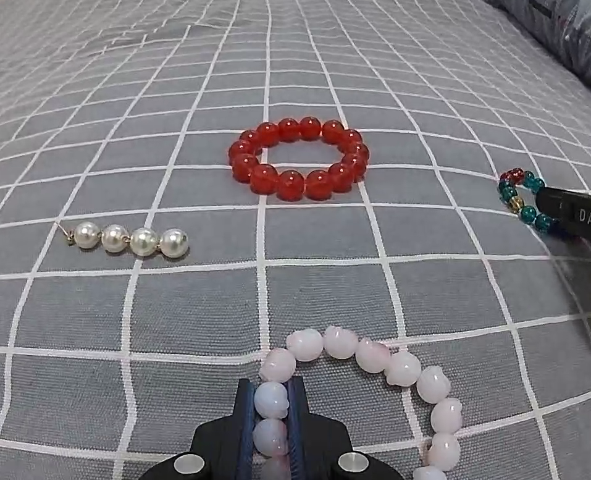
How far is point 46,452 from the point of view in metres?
0.087

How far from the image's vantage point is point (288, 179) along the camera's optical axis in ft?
0.583

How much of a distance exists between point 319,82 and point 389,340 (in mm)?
235

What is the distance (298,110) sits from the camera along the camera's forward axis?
0.249 metres

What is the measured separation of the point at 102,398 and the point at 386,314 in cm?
10.2

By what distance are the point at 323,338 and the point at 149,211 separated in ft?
0.326

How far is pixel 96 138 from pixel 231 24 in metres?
0.313

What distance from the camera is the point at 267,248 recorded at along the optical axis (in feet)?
0.501

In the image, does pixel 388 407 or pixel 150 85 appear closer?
pixel 388 407

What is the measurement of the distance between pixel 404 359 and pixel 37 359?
129mm

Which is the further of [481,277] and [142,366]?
[481,277]

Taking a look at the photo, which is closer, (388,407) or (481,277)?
(388,407)

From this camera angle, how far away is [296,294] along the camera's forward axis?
13.7 centimetres

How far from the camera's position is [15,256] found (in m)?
0.142

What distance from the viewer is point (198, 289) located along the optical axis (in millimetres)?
135

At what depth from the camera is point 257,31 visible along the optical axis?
0.416m

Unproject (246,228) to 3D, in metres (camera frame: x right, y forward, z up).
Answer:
(-0.021, 0.160, 0.005)

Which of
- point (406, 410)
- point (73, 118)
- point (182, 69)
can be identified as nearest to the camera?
point (406, 410)

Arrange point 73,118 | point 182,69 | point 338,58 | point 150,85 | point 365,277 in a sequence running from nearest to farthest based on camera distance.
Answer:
point 365,277
point 73,118
point 150,85
point 182,69
point 338,58

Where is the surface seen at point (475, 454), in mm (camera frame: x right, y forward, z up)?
(60, 99, -66)

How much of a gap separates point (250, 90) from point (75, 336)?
22.0cm

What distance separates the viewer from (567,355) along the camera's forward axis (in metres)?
0.127

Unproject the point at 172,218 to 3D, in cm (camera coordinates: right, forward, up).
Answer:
(-5.4, 16.3, 1.0)
